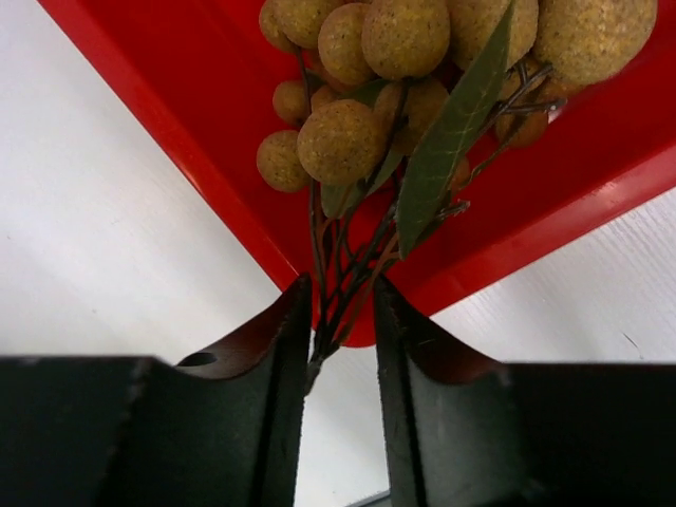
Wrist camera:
Prompt: How far is point (410, 284) from me, looking through this camera?
(1) 31cm
(2) 15cm
(3) 4cm
(4) 8cm
Response: (2)

Prompt: closer one? point (32, 206) / point (203, 56)
(1) point (203, 56)
(2) point (32, 206)
Response: (1)

Prompt: Tell me the distance between the camera and point (113, 235).
(1) 14cm
(2) 7cm
(3) 3cm
(4) 27cm
Response: (4)

Prompt: Of point (395, 121) and point (67, 259), is the latter farther from the camera?
(1) No
(2) Yes
Response: (2)

